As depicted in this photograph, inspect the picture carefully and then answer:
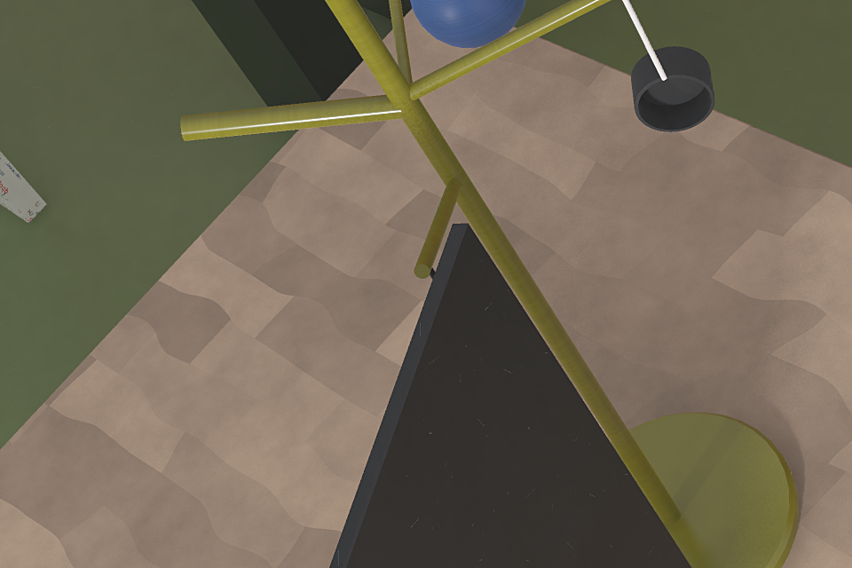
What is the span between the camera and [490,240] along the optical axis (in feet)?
3.51

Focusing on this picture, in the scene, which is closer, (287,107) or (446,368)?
(446,368)

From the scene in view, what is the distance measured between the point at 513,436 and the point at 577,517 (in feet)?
0.27

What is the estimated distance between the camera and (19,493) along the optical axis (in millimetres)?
1555

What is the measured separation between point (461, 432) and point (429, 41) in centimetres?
80.0

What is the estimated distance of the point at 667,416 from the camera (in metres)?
1.33

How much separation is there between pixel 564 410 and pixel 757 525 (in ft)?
0.96

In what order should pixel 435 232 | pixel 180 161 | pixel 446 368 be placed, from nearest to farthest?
1. pixel 446 368
2. pixel 435 232
3. pixel 180 161

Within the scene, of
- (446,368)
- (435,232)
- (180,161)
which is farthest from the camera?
(180,161)

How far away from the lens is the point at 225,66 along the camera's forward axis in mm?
3092

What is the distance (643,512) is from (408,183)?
1.794ft

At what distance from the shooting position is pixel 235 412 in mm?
1512

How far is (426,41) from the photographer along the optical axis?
1.67m

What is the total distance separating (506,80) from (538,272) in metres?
0.20

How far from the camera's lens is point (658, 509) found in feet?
4.15

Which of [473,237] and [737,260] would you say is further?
[737,260]

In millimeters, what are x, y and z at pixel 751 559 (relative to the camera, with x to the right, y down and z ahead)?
(196, 166, 1239)

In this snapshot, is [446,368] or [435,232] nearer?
[446,368]

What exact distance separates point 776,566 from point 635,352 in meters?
0.21

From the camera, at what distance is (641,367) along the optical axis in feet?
4.53

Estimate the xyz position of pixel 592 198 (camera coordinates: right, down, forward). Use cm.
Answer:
(12.1, -6.2, 149.1)

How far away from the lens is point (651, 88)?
1016mm

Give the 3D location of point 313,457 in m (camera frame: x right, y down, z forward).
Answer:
(-0.079, 0.123, 1.453)
